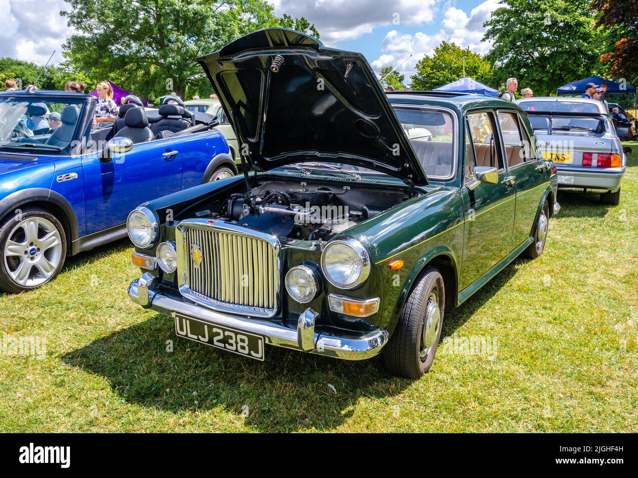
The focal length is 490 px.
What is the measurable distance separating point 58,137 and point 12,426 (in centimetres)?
334

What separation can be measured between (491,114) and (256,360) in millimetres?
2879

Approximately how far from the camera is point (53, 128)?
17.2 feet

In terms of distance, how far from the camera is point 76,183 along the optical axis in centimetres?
484

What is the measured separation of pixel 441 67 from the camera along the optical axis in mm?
52533

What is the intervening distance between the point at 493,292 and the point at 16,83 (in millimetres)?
9276

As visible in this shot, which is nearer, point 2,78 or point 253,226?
point 253,226

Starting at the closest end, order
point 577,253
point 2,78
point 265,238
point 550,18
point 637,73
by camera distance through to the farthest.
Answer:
point 265,238
point 577,253
point 637,73
point 550,18
point 2,78

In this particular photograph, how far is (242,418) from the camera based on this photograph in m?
2.81

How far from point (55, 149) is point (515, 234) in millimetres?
4666

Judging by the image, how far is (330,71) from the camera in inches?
124

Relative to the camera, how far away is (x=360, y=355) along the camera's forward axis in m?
2.58

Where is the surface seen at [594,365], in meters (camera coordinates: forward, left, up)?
(3.41, -1.94, -0.89)

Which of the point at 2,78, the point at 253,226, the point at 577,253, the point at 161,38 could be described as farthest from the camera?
the point at 2,78

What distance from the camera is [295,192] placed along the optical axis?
12.6 feet

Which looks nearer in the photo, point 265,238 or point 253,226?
point 265,238

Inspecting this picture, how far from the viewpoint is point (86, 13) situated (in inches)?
787

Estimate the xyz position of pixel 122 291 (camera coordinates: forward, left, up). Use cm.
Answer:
(454, 183, -49)

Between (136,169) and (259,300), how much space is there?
3306 millimetres

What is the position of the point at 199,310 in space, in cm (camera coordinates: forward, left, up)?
(299, 73, -44)

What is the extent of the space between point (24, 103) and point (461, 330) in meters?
5.14

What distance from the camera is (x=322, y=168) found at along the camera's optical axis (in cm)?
406

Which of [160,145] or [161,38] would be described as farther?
[161,38]
